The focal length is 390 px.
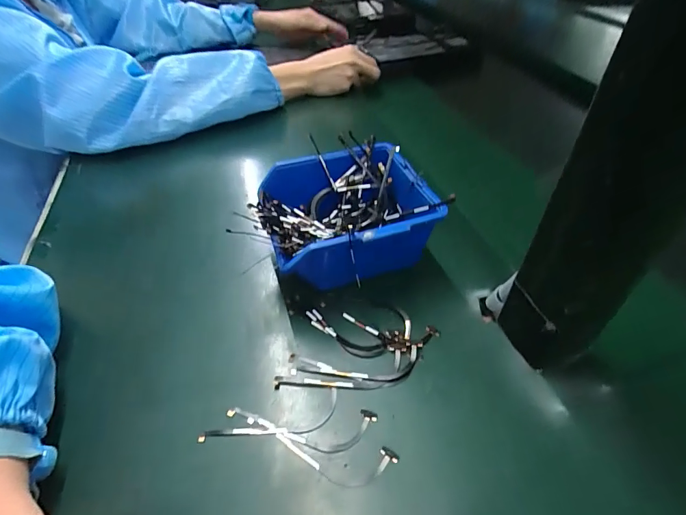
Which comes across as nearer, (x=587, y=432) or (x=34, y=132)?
(x=587, y=432)

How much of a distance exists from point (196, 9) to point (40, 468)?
0.82m

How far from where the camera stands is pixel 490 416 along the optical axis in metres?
0.23

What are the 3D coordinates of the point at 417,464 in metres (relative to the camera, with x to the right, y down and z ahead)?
(0.041, 0.114, 0.211)

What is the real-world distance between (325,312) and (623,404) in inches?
7.57

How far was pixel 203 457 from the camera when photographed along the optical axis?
0.22m

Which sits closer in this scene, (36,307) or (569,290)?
(569,290)

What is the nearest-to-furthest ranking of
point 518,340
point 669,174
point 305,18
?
point 669,174 → point 518,340 → point 305,18

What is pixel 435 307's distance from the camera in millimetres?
288

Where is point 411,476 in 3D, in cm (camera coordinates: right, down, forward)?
(3.7, 11.8, 20.8)

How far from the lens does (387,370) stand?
0.25 m

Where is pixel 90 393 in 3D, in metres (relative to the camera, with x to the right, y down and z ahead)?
(-0.167, 0.090, 0.255)

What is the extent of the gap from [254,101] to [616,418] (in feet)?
1.60

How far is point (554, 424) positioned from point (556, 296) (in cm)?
7.5

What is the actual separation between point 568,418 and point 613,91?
17.4cm

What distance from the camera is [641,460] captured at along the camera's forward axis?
0.680 feet

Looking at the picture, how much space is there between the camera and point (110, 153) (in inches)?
18.24

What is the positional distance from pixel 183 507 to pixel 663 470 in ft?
0.83

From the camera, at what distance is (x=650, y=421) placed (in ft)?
0.73

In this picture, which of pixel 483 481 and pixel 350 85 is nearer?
pixel 483 481

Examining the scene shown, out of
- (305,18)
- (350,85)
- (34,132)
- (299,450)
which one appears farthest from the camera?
(305,18)

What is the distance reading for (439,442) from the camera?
0.716ft

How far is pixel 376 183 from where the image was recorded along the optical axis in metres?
0.33
